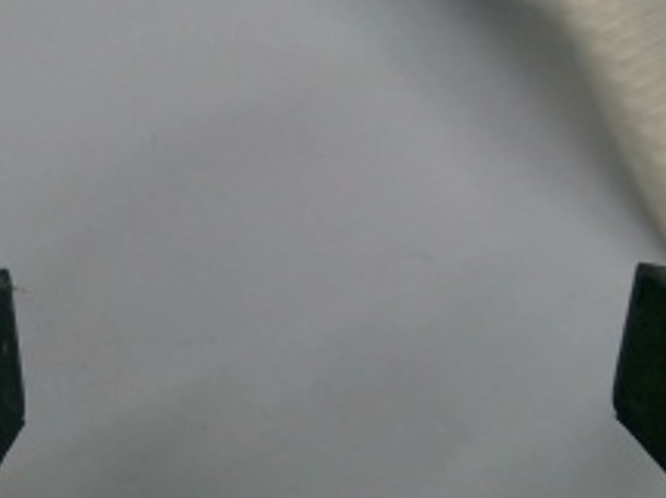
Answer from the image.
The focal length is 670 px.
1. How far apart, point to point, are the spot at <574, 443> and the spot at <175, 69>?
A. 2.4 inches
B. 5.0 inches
B
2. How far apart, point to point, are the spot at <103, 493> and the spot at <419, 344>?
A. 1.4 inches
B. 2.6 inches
B
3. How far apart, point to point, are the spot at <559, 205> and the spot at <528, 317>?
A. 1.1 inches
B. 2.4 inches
A
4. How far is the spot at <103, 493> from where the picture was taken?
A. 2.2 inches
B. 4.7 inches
B
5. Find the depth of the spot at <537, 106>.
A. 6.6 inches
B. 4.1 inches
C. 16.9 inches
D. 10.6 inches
A
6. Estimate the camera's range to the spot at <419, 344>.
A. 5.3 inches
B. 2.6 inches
A
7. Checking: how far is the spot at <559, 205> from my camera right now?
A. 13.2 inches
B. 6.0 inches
B
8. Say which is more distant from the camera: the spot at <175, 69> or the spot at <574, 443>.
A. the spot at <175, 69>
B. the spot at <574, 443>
A
